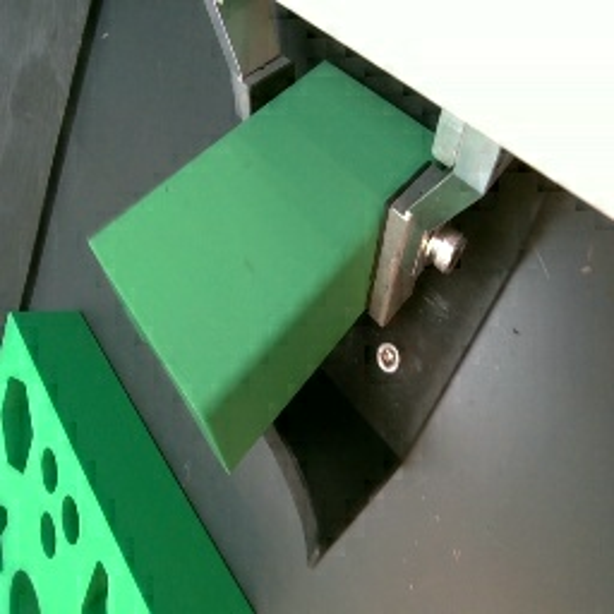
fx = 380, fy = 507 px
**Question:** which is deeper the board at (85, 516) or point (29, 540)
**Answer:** point (29, 540)

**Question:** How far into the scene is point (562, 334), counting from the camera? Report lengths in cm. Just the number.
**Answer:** 13.3

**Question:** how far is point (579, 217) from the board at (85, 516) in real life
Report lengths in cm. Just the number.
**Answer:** 26.2

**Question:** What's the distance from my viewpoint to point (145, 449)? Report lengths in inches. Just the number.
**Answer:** 9.7

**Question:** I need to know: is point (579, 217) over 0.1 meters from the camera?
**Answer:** Yep

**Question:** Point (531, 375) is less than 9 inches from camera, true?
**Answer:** Yep

